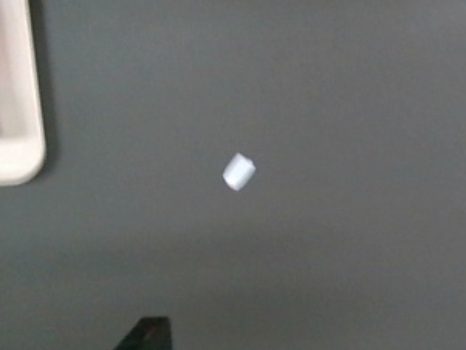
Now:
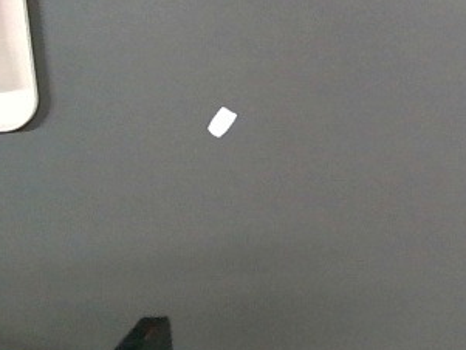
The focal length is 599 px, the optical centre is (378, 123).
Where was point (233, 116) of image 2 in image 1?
[248, 162]
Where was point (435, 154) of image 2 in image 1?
[462, 205]
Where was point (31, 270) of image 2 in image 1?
[38, 325]
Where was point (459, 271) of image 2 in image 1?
out of view
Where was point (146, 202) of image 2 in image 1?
[158, 255]
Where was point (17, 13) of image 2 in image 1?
[24, 58]
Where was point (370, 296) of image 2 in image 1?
out of view
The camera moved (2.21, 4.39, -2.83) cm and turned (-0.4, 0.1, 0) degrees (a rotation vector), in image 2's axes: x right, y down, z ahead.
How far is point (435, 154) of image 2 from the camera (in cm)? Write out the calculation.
Match in image 1: (462, 205)
Lens distortion: small
With the camera's turn undone = (462, 205) rotated by (0.4, -0.1, 0) degrees = (461, 201)
Disparity in y = 201 − 154 = 47 px
Pixels from centre = 201 − 123 = 78 px
Depth = (focal length × move down − pixels from centre × move ahead) ÷ disparity = (599 × 4.39 − 78 × (-2.83)) ÷ 47 = (2629.61 − (-220.74)) ÷ 47 = 2850.35 ÷ 47 = 60.6 cm
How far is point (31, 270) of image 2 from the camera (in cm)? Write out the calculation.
Match in image 1: (38, 325)
Lens distortion: too large to triangulate
Depth by eye ≈ 61.2 cm
